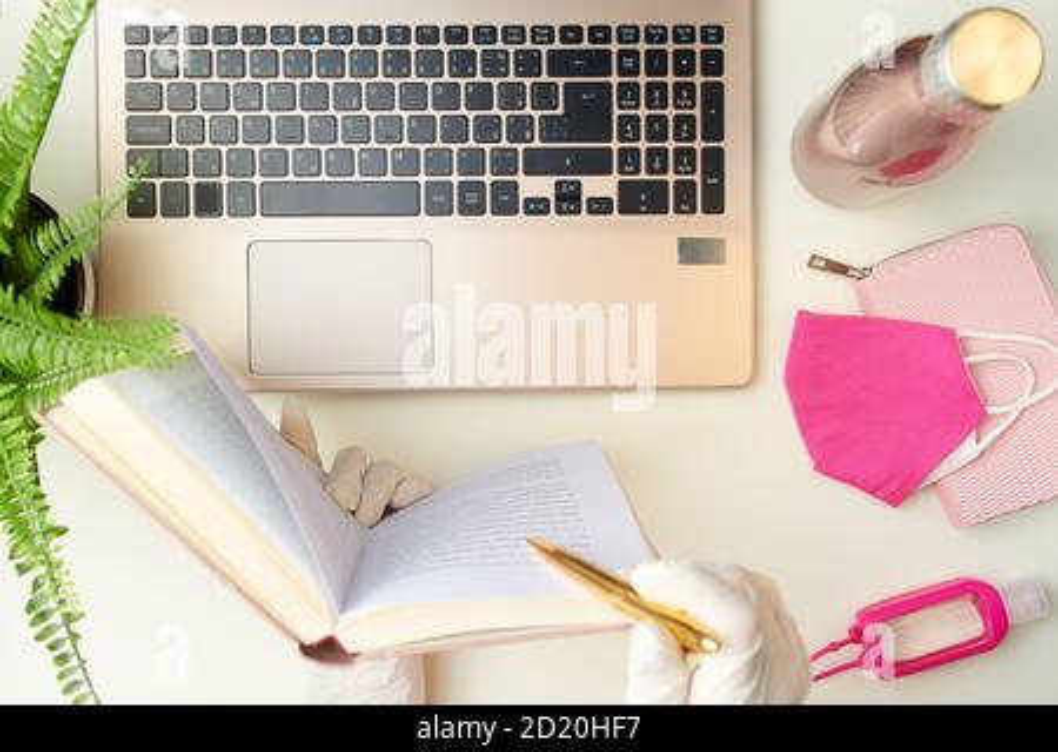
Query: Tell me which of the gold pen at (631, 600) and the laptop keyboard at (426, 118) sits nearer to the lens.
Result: That's the gold pen.
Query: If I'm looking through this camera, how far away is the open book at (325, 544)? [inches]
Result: It's roughly 29.6 inches from the lens.
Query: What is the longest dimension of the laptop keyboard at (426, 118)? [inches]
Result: About 12.5 inches, I think.
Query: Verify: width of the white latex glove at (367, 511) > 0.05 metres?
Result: Yep
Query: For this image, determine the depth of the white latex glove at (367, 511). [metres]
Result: I'd say 0.859 metres.
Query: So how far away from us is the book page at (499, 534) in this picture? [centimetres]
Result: Close to 78.5 centimetres.
